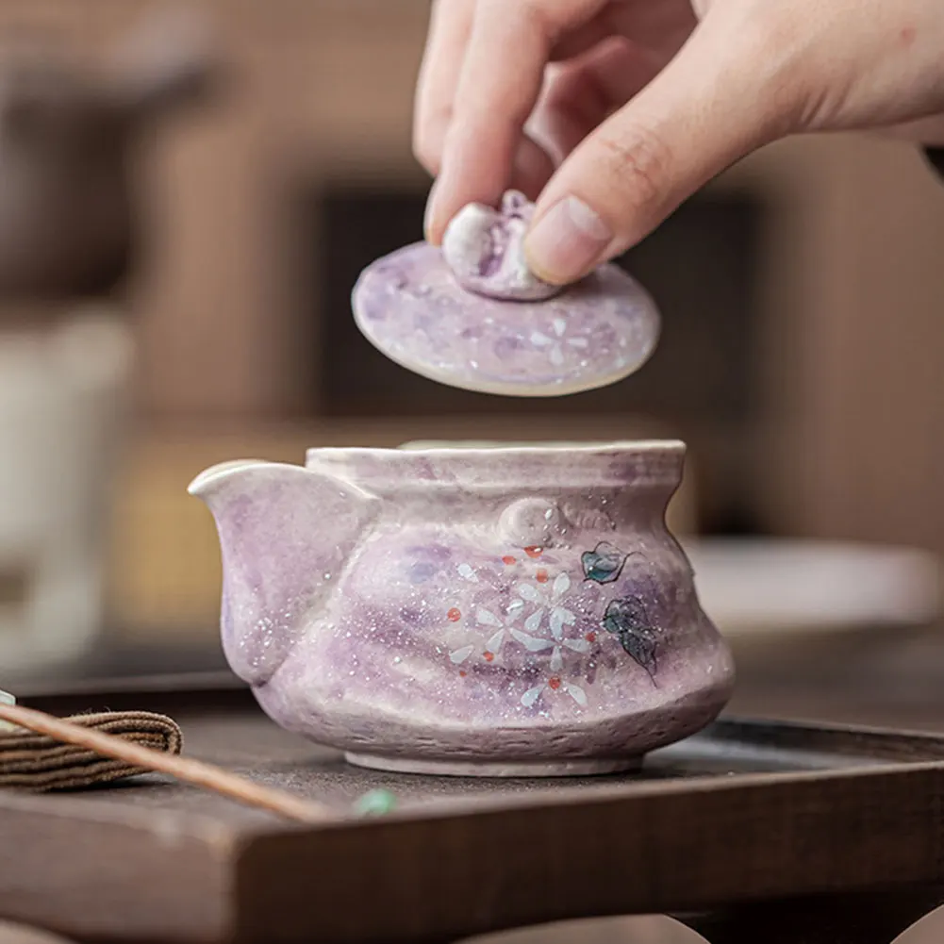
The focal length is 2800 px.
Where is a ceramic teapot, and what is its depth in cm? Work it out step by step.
Pixel: (469, 604)
Edges: (223, 570), (726, 645)
Apparent size = √((726 − 223)² + (645 − 570)²) = 509 px
Actual size ≈ 10.4 cm
Distance = focal length × actual size ÷ apparent size = 2800 × 10.4 ÷ 509 = 57.2 cm
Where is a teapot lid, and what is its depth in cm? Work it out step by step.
Pixel: (503, 313)
Edges: (355, 288), (655, 341)
Apparent size = √((655 − 355)² + (341 − 288)²) = 305 px
Actual size ≈ 6.7 cm
Distance = focal length × actual size ÷ apparent size = 2800 × 6.7 ÷ 305 = 61.5 cm
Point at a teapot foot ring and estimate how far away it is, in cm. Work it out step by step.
Pixel: (498, 768)
Edges: (344, 759), (639, 768)
Apparent size = √((639 − 344)² + (768 − 759)²) = 295 px
Actual size ≈ 6.0 cm
Distance = focal length × actual size ÷ apparent size = 2800 × 6.0 ÷ 295 = 56.9 cm
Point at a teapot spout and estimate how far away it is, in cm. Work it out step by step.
Pixel: (278, 553)
Edges: (252, 685), (295, 465)
Apparent size = √((295 − 252)² + (685 − 465)²) = 224 px
Actual size ≈ 4.6 cm
Distance = focal length × actual size ÷ apparent size = 2800 × 4.6 ÷ 224 = 57.5 cm
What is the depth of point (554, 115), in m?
0.79
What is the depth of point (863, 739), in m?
0.61
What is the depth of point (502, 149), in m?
0.69
